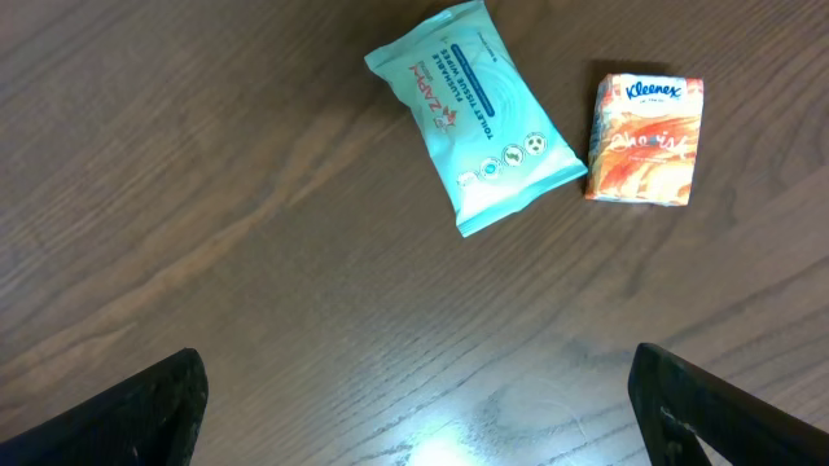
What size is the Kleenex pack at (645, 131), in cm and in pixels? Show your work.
True size: about 7.3 cm
Opposite edges: (640, 202), (649, 76)
Size in the image = sqrt((649 - 640)^2 + (202 - 76)^2) = 126 px
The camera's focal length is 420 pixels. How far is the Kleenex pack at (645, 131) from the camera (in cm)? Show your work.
Depth = focal length * true size / size in the image = 420 * 7.3 / 126 = 24.3 cm
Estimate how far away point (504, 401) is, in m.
0.273
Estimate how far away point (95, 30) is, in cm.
30.7
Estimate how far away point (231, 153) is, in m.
0.295
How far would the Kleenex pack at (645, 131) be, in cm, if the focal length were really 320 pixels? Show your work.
Depth = focal length * true size / size in the image = 320 * 7.3 / 126 = 18.5 cm
